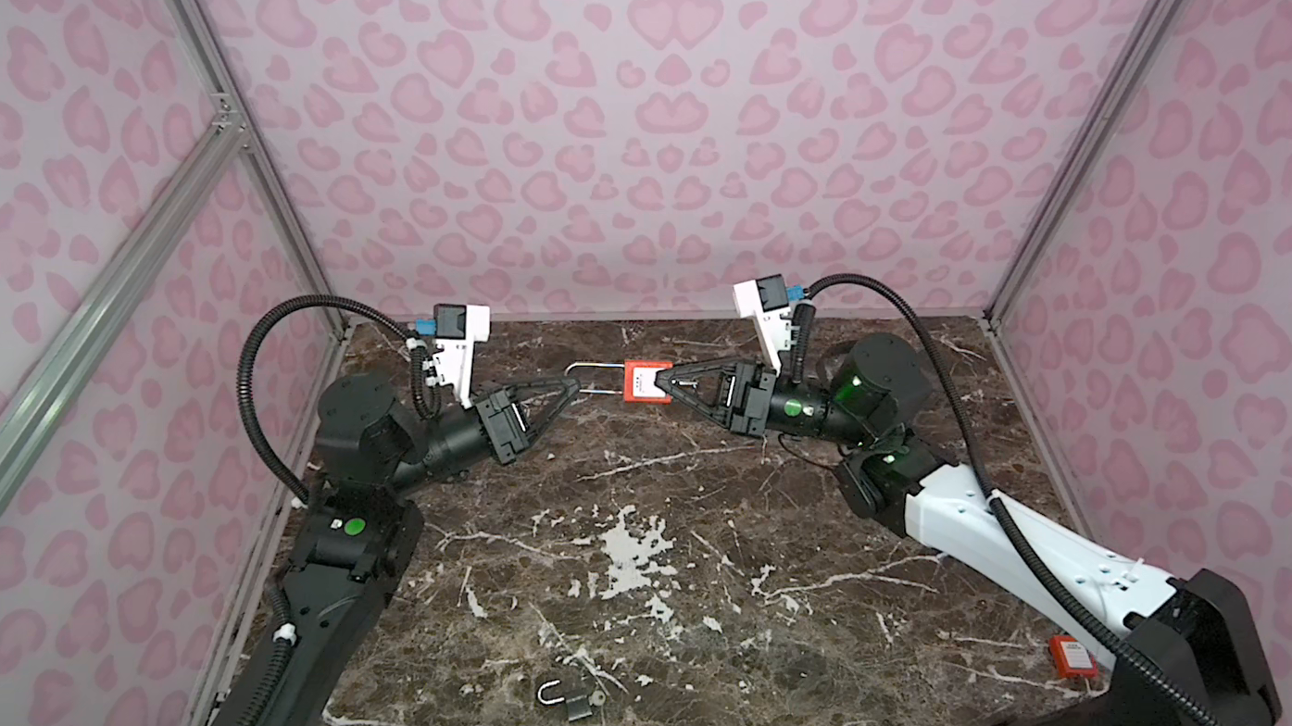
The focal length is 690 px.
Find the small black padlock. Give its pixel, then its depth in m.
(578, 707), 0.810 m
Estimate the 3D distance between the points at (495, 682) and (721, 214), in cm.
75.5
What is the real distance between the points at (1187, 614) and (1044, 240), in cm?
79.8
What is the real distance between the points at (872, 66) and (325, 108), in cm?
75.3
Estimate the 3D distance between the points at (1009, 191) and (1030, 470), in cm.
43.0
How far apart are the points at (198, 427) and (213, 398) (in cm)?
4.7
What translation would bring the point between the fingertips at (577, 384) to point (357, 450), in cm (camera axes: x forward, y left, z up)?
-15.2, 14.8, -4.6
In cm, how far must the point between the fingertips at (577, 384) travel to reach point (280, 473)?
26.0
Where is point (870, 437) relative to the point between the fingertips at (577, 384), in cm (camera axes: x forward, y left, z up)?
-6.5, -25.5, -4.4
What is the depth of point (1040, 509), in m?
0.982
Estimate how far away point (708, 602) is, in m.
0.901
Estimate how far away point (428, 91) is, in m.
0.959
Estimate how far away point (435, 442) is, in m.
0.592
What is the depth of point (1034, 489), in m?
1.006
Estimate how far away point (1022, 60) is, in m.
0.929
